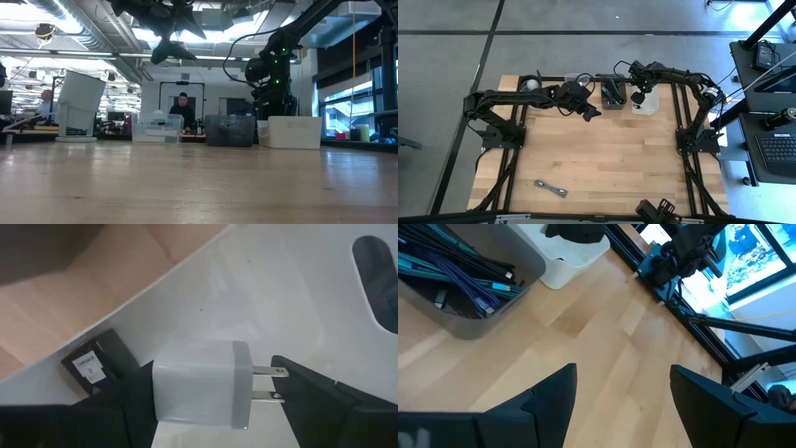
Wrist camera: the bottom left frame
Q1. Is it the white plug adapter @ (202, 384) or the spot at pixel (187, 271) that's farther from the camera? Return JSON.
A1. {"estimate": "spot at pixel (187, 271)"}

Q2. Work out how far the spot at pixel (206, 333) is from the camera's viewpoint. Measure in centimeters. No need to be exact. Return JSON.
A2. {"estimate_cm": 16}

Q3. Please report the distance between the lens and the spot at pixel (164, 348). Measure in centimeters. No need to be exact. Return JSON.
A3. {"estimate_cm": 16}

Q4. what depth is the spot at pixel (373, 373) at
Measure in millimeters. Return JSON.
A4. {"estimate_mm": 185}

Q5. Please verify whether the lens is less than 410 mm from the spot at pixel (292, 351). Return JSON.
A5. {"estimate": true}

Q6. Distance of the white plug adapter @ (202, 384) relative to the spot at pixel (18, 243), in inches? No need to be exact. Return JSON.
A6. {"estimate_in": 6}

